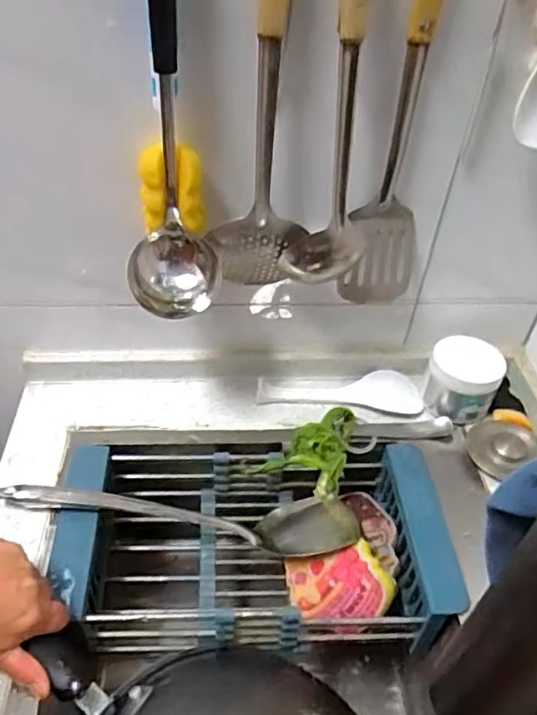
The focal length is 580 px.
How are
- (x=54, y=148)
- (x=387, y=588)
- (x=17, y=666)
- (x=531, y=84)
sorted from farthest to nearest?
(x=54, y=148)
(x=387, y=588)
(x=531, y=84)
(x=17, y=666)

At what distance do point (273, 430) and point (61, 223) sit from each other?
15.17 inches

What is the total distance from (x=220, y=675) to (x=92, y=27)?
555mm

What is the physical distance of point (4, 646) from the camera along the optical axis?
0.418 m

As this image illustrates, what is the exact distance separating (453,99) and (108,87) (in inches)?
12.55

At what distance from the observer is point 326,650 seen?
2.214ft

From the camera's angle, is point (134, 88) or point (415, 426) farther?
point (415, 426)

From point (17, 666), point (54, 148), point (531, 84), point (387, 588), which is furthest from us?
point (54, 148)

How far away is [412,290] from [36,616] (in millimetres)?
501

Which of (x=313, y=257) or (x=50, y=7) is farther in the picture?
(x=313, y=257)

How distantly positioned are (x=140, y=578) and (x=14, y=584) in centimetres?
18.4

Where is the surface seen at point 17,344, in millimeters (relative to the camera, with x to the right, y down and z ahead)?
(-302, -15, 687)

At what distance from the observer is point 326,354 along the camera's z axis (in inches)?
27.88

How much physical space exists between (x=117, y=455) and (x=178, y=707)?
10.77 inches

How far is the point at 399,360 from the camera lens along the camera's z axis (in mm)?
730

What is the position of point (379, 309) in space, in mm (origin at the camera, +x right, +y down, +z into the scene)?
(127, -53, 684)

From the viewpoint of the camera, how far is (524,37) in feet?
1.644

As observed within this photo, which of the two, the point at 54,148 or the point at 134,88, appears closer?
the point at 134,88

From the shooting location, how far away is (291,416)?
68.0 cm

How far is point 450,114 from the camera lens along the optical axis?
0.541 m

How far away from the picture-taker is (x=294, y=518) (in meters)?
0.630

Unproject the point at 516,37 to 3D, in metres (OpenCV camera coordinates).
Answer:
(0.202, -0.261, 0.502)

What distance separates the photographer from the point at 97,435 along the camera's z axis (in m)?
0.639
